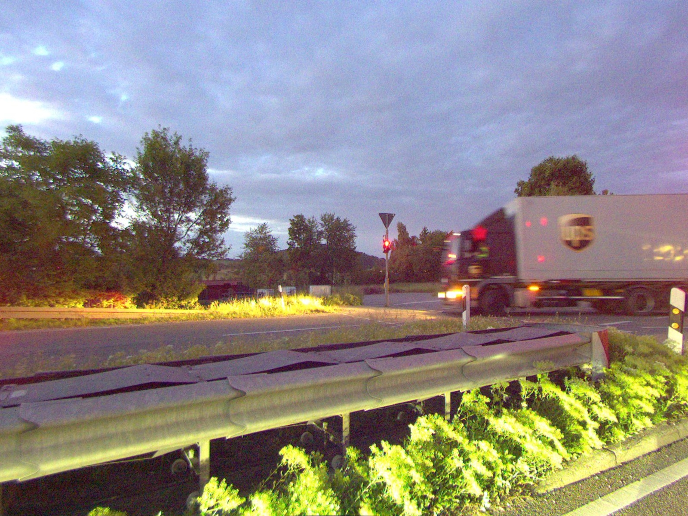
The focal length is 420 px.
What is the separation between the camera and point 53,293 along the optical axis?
14.7m

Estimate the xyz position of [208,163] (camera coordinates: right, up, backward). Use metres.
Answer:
(-5.40, 3.63, -16.78)

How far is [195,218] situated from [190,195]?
3.12 feet

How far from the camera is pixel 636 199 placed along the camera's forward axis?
14.7 metres

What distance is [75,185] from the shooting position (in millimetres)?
14105

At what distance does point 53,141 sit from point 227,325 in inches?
367

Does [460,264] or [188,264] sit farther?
[188,264]

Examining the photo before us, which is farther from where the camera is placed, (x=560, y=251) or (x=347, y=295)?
(x=347, y=295)

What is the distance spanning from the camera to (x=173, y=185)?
52.9 feet

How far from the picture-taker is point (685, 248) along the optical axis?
14432mm

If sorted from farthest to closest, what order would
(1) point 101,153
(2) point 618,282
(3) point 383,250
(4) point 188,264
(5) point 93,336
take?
(3) point 383,250 → (4) point 188,264 → (2) point 618,282 → (1) point 101,153 → (5) point 93,336

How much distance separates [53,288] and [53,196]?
125 inches

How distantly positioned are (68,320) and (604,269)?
56.7ft

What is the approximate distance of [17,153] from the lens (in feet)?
44.6

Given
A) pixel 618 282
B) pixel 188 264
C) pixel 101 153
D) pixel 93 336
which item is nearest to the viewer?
pixel 93 336

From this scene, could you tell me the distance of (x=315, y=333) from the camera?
10429 millimetres

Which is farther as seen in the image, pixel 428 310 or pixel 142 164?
pixel 428 310

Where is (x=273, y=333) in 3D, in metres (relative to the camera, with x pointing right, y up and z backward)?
(-1.77, -1.79, -10.49)

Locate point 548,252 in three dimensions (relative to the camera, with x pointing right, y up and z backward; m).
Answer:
(7.01, 0.17, -14.74)

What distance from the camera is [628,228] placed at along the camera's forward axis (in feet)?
47.9

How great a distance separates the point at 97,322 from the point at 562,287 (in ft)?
50.8

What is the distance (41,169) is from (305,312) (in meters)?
10.4

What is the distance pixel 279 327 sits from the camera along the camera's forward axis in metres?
11.8
